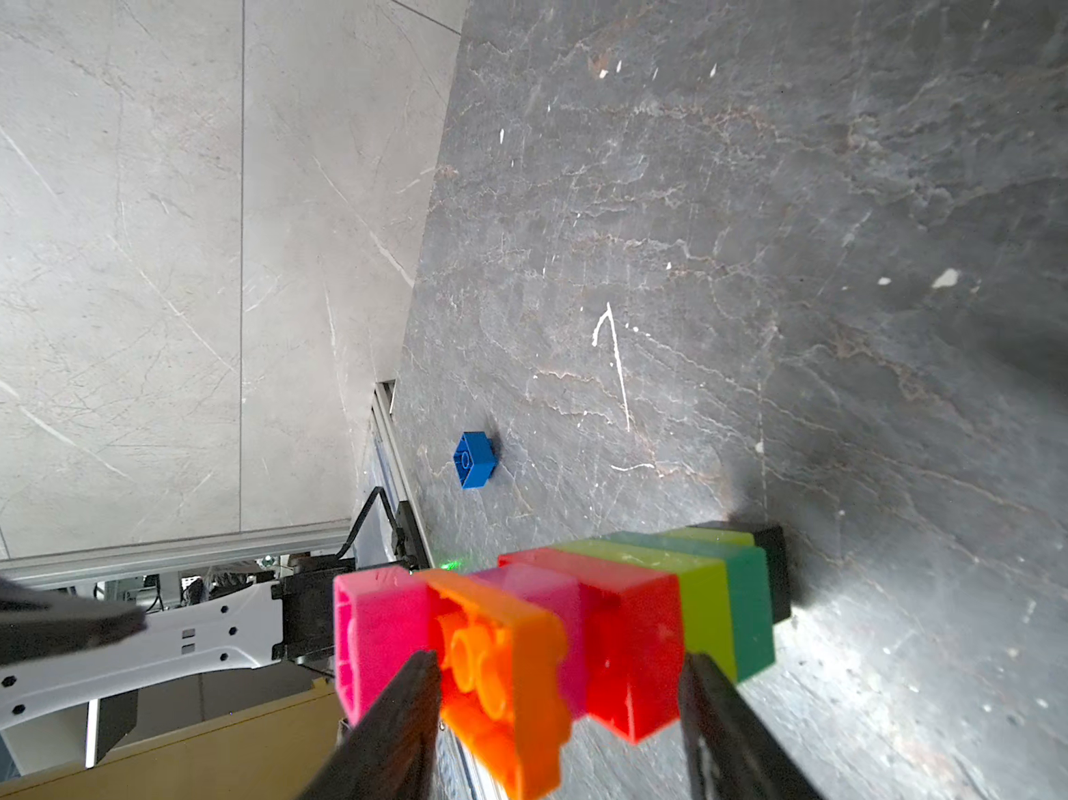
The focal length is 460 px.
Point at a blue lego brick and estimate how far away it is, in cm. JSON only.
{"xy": [473, 459], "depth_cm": 36.2}
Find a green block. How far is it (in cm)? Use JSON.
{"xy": [700, 573], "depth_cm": 13.1}
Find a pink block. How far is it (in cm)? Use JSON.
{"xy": [381, 598], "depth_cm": 12.6}
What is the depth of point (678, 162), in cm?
21.9
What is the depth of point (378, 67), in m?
0.499
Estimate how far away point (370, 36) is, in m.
0.482
